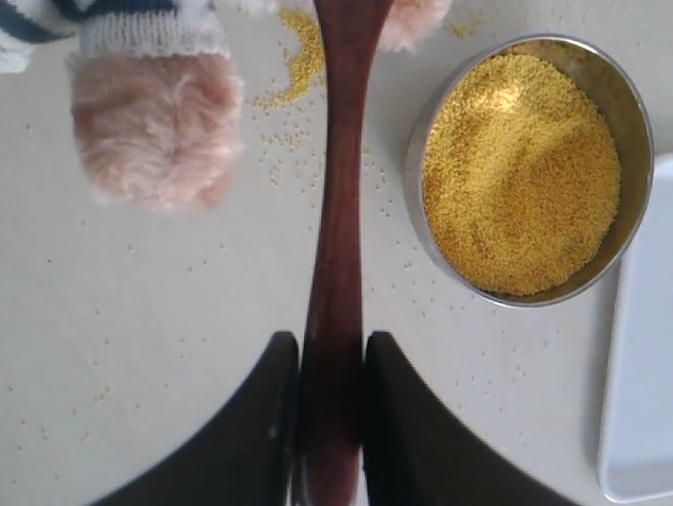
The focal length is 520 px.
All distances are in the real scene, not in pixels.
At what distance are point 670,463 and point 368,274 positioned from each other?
0.306 metres

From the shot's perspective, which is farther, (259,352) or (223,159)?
(259,352)

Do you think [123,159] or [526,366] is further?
[526,366]

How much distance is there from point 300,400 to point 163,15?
0.385 feet

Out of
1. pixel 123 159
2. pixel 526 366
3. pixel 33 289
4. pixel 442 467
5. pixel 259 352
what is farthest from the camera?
pixel 526 366

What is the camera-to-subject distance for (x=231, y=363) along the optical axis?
0.313 m

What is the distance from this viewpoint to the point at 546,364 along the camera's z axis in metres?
0.375

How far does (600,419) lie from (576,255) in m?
0.165

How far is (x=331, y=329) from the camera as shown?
103 millimetres

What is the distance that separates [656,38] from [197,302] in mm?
345

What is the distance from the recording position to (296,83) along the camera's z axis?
0.953ft

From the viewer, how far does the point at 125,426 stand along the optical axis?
303 millimetres

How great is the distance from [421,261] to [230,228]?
12.2cm

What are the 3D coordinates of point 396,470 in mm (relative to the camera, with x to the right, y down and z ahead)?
(8, 29, 73)

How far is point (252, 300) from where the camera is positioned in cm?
30.9

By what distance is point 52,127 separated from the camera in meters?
0.264

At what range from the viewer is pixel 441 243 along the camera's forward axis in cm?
27.9

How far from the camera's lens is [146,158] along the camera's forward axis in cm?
14.1

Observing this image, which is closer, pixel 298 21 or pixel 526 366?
pixel 298 21

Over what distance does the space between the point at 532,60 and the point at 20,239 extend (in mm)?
286

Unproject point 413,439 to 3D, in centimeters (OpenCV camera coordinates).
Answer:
(1.1, 2.7, 7.7)

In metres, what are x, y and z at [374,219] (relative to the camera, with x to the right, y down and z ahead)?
(0.023, -0.021, 0.320)

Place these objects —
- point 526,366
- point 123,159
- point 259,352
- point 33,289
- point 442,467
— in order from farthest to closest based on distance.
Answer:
1. point 526,366
2. point 259,352
3. point 33,289
4. point 123,159
5. point 442,467
